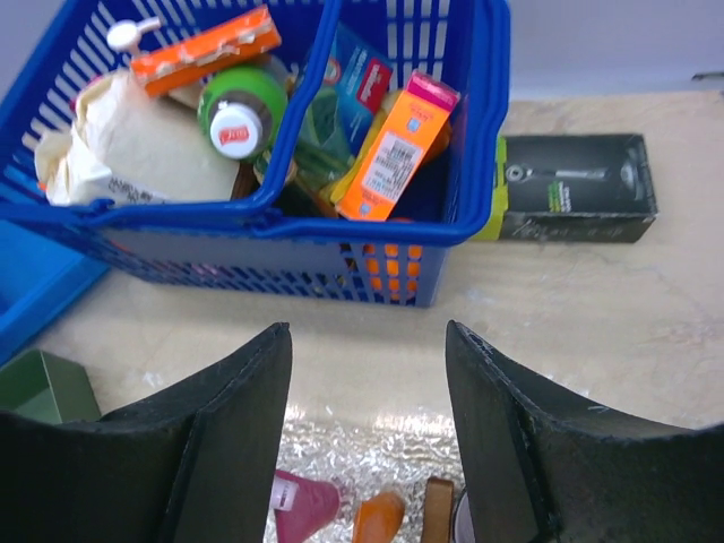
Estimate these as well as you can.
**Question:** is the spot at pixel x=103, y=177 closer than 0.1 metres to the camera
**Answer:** No

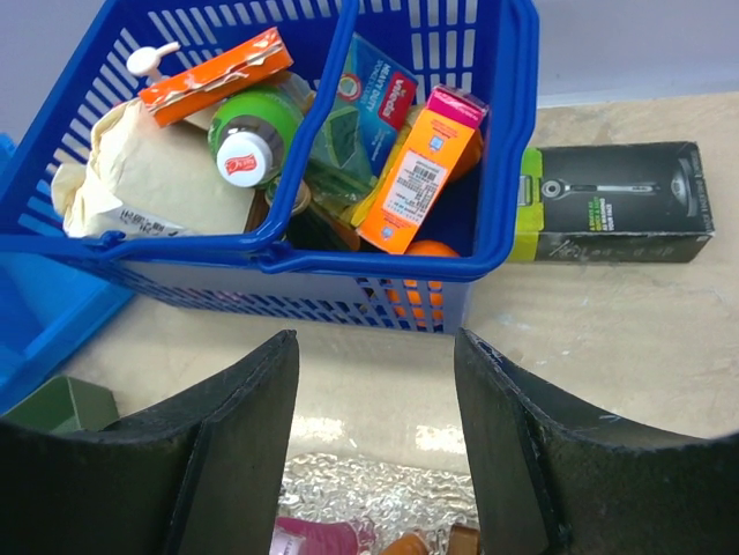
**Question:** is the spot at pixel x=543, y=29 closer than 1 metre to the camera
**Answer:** Yes

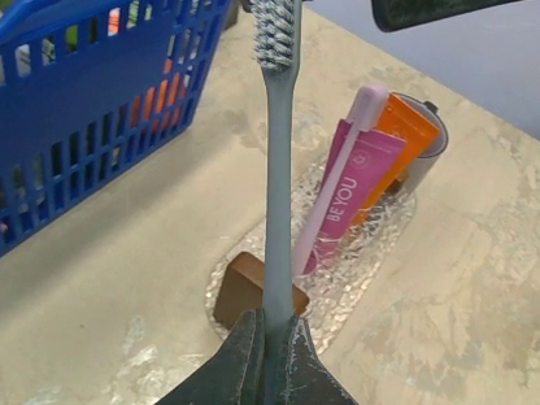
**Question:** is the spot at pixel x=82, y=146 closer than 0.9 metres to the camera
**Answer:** Yes

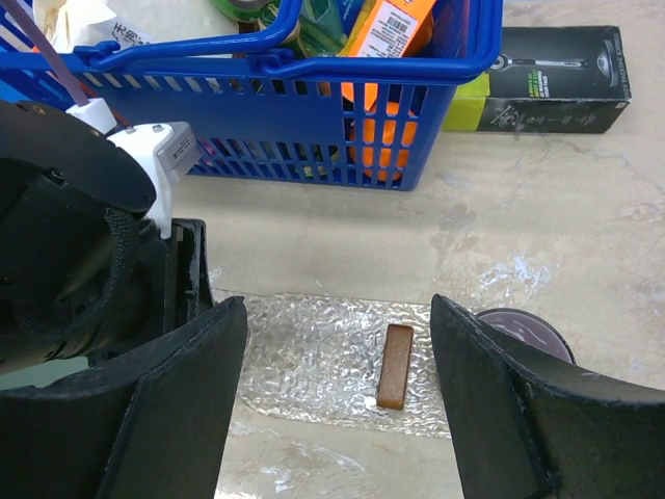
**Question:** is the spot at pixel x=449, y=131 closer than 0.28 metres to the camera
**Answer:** No

